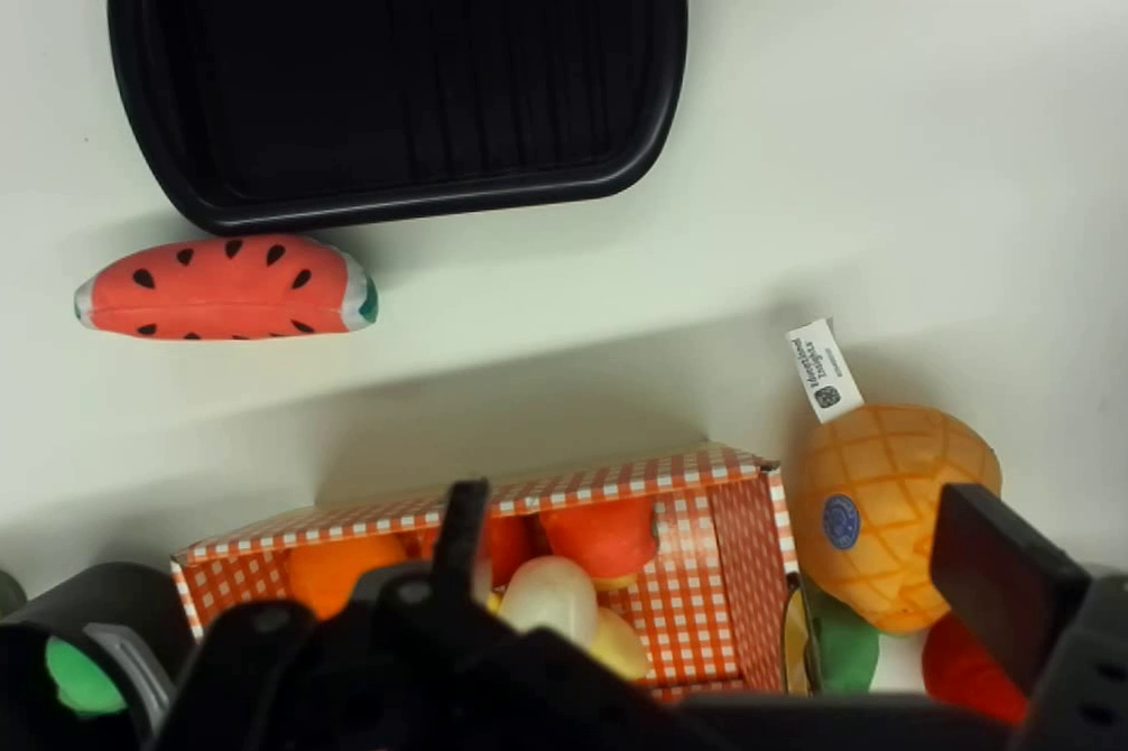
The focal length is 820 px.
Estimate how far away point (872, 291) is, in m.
0.390
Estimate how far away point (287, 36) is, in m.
0.389
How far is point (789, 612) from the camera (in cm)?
31.2
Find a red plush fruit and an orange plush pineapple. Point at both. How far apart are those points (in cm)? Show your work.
Red plush fruit: at (598, 534), depth: about 38.0 cm
Orange plush pineapple: at (887, 452), depth: about 34.1 cm
Gap in the image plane: about 12.4 cm
Depth gap = 38.0 - 34.1 = 3.9 cm
Distance = sqrt(gap in the image plane^2 + depth gap^2) = sqrt(12.4^2 + 3.9^2) = 13.0 cm
